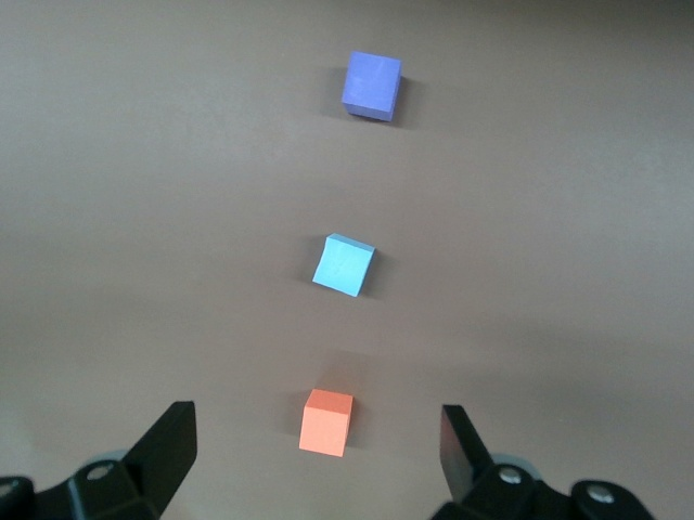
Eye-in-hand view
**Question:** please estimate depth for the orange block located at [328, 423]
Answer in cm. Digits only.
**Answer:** 56.2

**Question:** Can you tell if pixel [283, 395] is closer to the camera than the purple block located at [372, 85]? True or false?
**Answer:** False

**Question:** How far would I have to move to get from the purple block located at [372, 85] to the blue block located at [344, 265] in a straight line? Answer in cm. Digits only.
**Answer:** 22.0

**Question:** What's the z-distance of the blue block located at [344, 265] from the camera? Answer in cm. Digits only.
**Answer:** 52.8

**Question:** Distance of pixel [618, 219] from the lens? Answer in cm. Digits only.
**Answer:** 53.8

